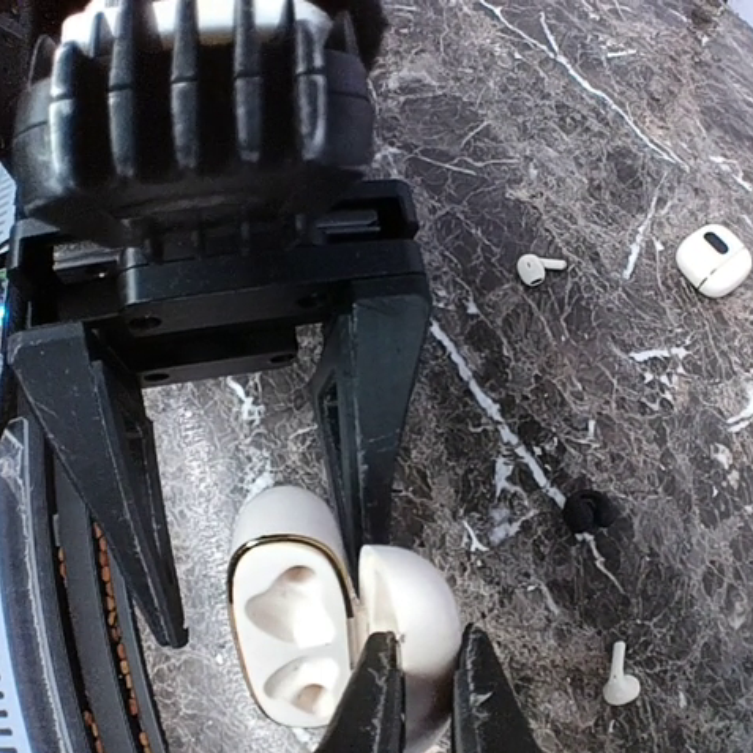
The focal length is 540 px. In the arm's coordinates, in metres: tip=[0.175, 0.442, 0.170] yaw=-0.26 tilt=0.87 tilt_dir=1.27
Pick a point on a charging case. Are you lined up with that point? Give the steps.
Charging case: at (303, 624)
Going straight down, the gripper lands at: (410, 628)
Error right in the image ≈ -0.023 m
Error up in the image ≈ 0.006 m
Image right, in the arm's axes = (cos(yaw), sin(yaw)) = (cos(-0.26), sin(-0.26)) = (0.966, -0.257)
Image up, in the arm's axes = (-sin(yaw), cos(yaw)) = (0.257, 0.966)
Move = error right · image right + error up · image up = -0.023 · (0.966, -0.257) + 0.006 · (0.257, 0.966) = (-0.021, 0.012) m
Target = tip + move = (0.175, 0.442) + (-0.021, 0.012) = (0.154, 0.454) m
Distance to move = √((-0.021)² + 0.012²) = 0.024 m
Lined up (within 0.02 m)? 0.024 ≥ 0.02, so no
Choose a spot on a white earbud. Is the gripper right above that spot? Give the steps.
White earbud: at (531, 267)
Going straight down, the gripper lands at: (410, 628)
Error right in the image ≈ 0.067 m
Error up in the image ≈ 0.194 m
Image right, in the arm's axes = (cos(yaw), sin(yaw)) = (cos(-0.26), sin(-0.26)) = (0.966, -0.257)
Image up, in the arm's axes = (-sin(yaw), cos(yaw)) = (0.257, 0.966)
Move = error right · image right + error up · image up = 0.067 · (0.966, -0.257) + 0.194 · (0.257, 0.966) = (0.115, 0.170) m
Target = tip + move = (0.175, 0.442) + (0.115, 0.170) = (0.290, 0.612) m
Distance to move = √(0.115² + 0.170²) = 0.205 m
Lined up (within 0.02 m)? 0.205 ≥ 0.02, so no
